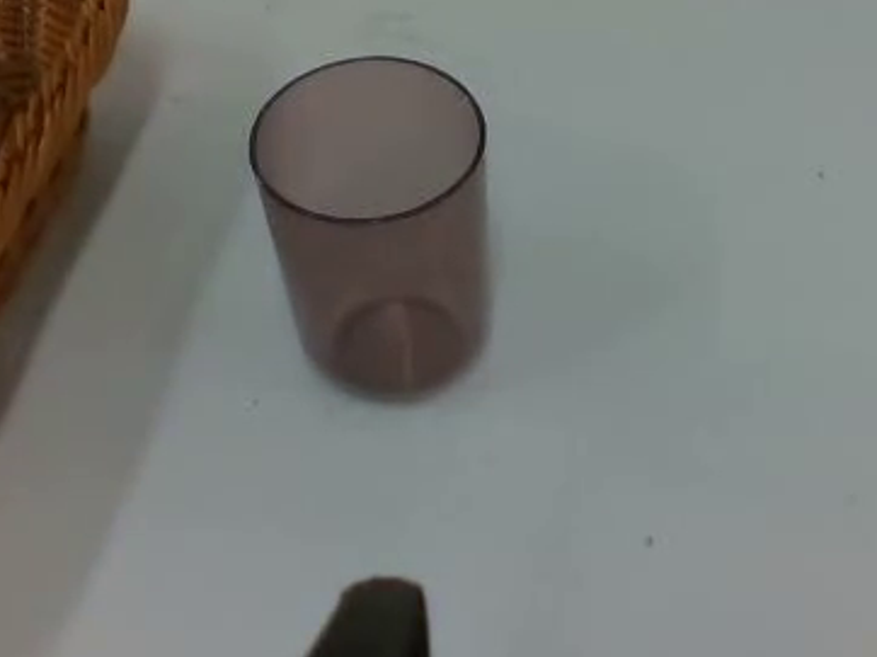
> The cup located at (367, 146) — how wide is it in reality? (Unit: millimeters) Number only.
63
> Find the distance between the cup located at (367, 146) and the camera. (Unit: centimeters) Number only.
46.6
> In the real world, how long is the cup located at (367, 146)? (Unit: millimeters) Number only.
106
